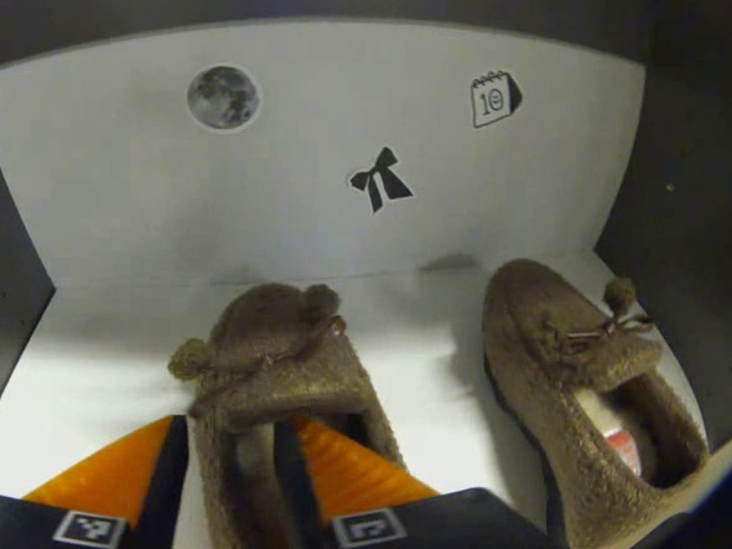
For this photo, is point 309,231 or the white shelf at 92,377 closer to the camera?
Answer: The white shelf at 92,377 is in front.
